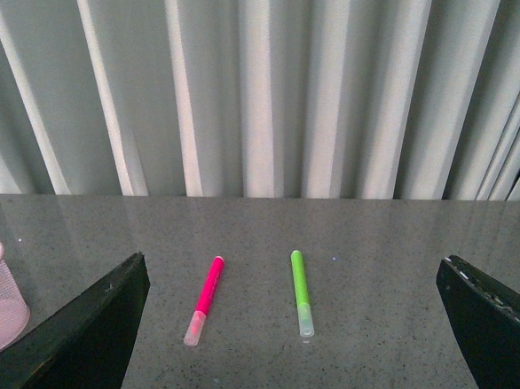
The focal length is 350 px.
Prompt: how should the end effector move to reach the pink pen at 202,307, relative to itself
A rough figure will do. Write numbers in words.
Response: seven centimetres left, twenty-six centimetres down, twenty-one centimetres forward

